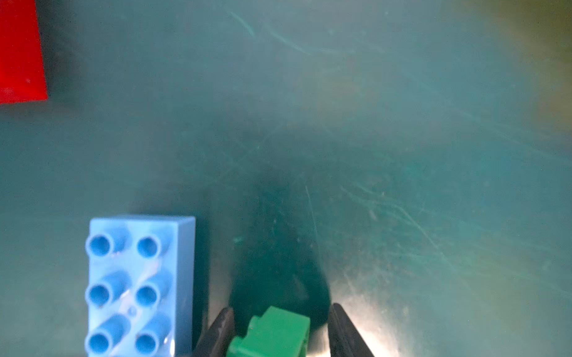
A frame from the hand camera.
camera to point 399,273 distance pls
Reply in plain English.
The camera sees point 399,273 at a depth of 10.0 cm.
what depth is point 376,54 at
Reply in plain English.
Seen from the camera, point 376,54 lies at a depth of 10.5 cm.
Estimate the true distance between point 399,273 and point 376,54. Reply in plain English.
The actual distance between point 399,273 and point 376,54 is close to 9.8 cm.
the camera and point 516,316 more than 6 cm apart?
yes
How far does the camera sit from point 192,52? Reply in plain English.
Point 192,52 sits 9.8 cm from the camera.
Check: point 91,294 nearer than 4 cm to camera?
no
